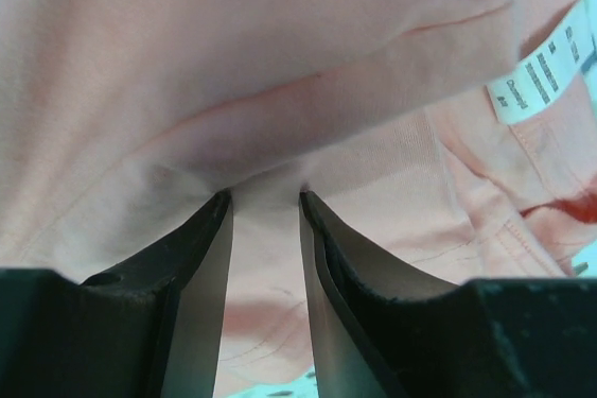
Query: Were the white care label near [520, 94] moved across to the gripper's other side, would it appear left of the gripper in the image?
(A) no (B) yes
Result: B
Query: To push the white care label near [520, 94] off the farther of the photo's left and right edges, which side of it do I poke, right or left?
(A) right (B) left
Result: A
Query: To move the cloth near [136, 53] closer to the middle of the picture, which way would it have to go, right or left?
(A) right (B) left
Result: A
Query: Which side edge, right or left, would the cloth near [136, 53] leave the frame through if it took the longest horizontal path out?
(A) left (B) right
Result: B
